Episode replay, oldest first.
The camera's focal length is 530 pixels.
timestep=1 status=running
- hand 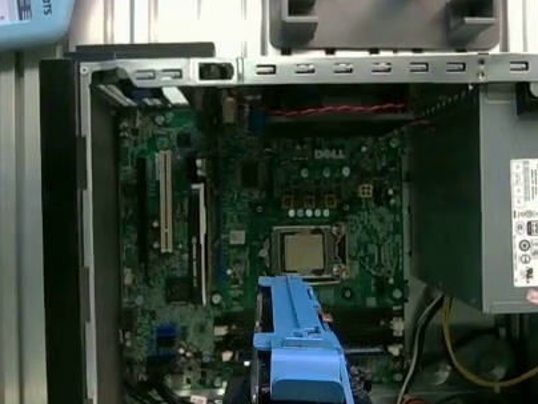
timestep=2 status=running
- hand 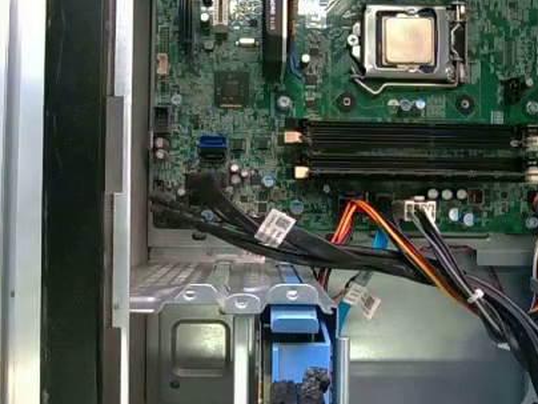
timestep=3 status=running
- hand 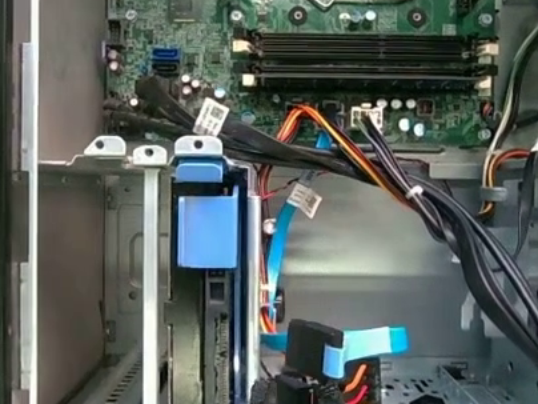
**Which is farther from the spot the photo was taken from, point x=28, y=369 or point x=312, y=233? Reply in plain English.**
Point x=312, y=233, by depth.

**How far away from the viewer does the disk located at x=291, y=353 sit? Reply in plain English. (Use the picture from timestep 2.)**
Looks like 186 mm.

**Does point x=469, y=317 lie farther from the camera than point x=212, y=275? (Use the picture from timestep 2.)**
yep

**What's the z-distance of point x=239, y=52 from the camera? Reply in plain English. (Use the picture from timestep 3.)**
Roughly 315 mm.

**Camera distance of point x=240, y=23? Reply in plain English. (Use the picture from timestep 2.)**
Close to 324 mm.

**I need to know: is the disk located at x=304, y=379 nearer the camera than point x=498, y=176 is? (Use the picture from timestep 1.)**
yep

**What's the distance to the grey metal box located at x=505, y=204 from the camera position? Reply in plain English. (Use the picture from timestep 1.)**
Around 318 mm.

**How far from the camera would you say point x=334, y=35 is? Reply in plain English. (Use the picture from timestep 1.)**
About 464 mm from the camera.

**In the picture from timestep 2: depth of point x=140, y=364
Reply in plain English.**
312 mm or so.

